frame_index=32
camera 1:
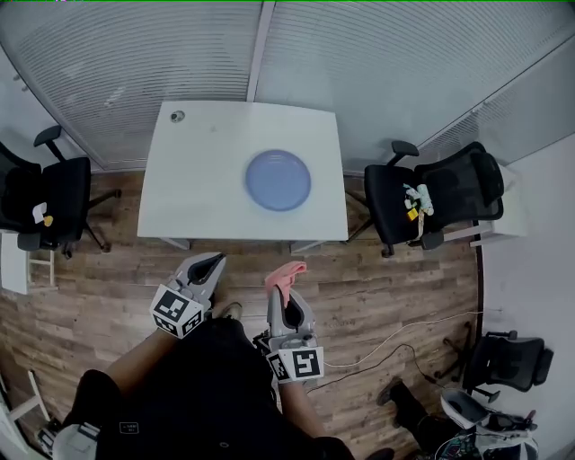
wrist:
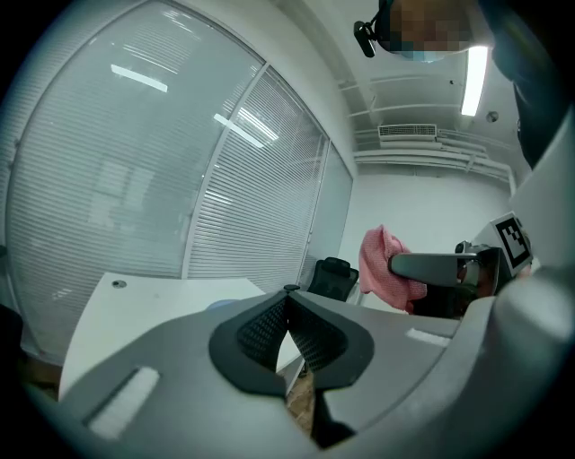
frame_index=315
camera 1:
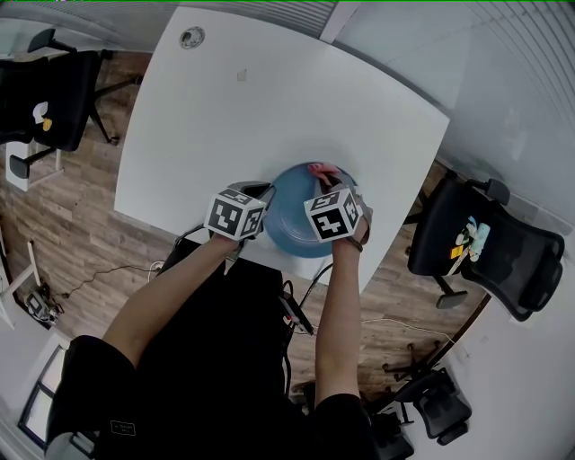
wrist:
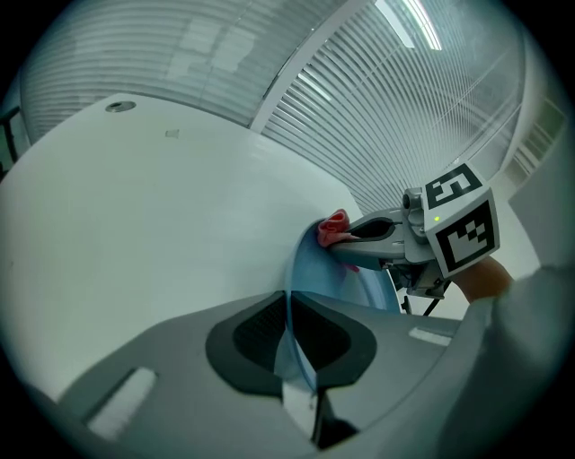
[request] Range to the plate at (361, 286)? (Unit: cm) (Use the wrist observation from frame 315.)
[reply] 21.3 centimeters
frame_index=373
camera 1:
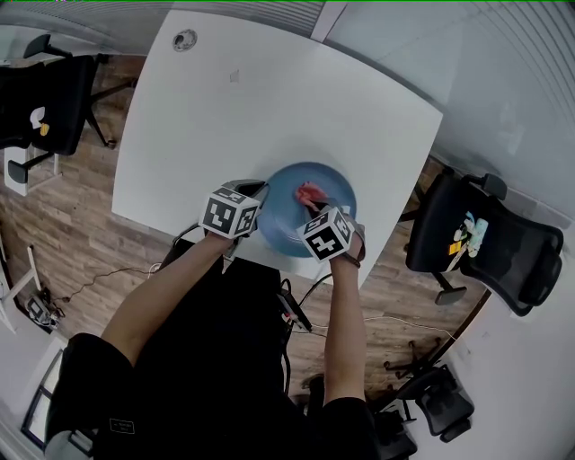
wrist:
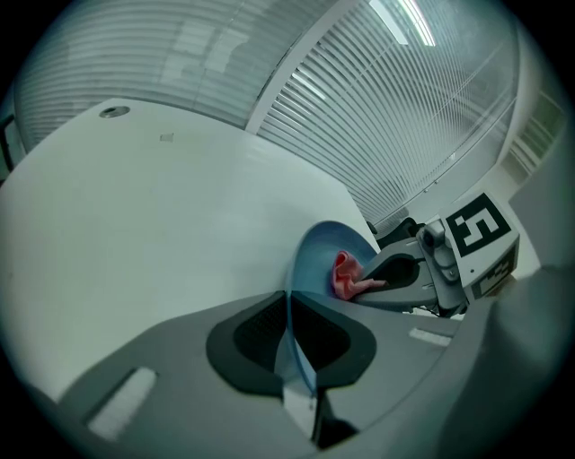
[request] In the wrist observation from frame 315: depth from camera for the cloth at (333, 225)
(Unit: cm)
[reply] 18.0 centimeters
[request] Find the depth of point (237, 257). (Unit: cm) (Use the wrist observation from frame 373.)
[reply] 12.6 centimeters
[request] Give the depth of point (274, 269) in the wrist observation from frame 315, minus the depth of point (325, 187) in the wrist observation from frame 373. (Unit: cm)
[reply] -23.4 centimeters
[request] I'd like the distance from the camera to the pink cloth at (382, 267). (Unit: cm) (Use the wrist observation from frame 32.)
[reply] 14.9 centimeters
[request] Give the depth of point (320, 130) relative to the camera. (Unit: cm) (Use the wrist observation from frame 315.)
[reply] 35.1 centimeters
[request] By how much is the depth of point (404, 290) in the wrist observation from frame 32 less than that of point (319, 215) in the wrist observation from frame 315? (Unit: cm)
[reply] 13.5 centimeters
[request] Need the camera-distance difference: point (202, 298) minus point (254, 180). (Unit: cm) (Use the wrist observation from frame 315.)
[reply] -11.2 centimeters
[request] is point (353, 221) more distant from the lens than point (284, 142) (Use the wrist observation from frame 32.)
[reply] yes
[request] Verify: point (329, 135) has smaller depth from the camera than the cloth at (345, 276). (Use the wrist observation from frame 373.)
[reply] no
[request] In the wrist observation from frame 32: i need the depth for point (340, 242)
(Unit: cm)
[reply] 231.3 centimeters
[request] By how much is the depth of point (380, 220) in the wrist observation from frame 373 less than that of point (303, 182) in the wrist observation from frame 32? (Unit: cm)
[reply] 33.9 centimeters
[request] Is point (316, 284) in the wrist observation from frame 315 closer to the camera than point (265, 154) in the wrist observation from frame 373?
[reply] yes
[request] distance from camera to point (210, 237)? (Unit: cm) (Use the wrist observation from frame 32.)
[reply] 70.9 centimeters
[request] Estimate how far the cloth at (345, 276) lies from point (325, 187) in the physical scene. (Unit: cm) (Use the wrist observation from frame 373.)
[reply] 28.4 centimeters
